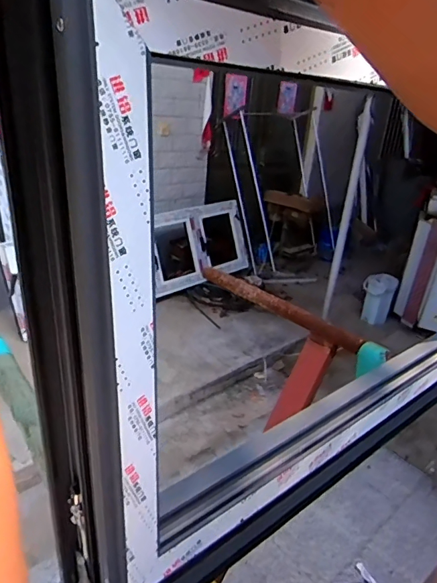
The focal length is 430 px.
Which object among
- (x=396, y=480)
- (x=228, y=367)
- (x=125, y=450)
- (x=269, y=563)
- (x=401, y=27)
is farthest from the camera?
(x=228, y=367)

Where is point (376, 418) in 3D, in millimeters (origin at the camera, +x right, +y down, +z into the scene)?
(229, 184, 620)

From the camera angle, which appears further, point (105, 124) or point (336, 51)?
point (336, 51)

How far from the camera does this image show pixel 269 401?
2.529 meters

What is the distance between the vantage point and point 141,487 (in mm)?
349

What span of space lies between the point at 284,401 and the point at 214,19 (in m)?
1.201

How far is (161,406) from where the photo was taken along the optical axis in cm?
227.2

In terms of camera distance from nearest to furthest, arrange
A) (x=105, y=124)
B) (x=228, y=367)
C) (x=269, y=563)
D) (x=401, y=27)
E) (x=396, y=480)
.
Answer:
(x=105, y=124) → (x=401, y=27) → (x=269, y=563) → (x=396, y=480) → (x=228, y=367)

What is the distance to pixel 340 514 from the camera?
2.021 m

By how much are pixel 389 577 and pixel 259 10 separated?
83.24 inches

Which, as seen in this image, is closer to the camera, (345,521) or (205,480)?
(205,480)

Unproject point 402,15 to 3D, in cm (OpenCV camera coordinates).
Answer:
(11.7, -17.6, 27.2)

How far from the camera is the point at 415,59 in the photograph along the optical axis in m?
0.297

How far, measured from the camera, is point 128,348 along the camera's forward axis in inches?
11.78

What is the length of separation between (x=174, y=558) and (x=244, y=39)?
444mm

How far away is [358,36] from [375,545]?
84.32 inches

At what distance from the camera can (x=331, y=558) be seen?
1787 mm

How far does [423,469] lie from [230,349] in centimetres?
130.3

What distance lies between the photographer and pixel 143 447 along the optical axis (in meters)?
0.337

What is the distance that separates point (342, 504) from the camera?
6.772 feet

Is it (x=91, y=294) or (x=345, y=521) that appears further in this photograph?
(x=345, y=521)

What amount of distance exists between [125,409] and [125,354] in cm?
4.5

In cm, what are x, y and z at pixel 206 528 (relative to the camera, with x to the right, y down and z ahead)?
(-1.2, 24.0, 43.4)
